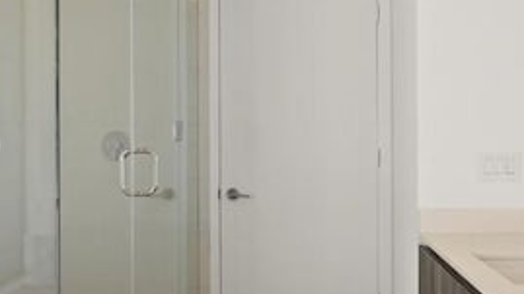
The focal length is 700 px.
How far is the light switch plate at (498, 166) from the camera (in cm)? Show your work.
Opposite edges: (478, 166), (522, 166)
True size: about 18.4 cm
Apparent size = 522 - 478 = 44 px
Depth = focal length * true size / apparent size = 700 * 18.4 / 44 = 292.7 cm
